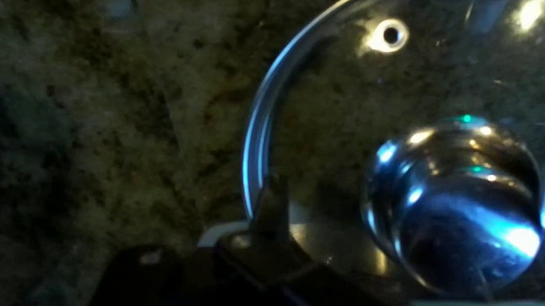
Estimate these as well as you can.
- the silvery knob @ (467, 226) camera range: 14.1 cm
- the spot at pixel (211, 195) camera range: 20.7 cm
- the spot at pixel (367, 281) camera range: 20.8 cm
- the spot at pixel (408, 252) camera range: 14.7 cm
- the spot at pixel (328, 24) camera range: 16.7 cm
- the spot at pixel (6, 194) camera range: 22.2 cm
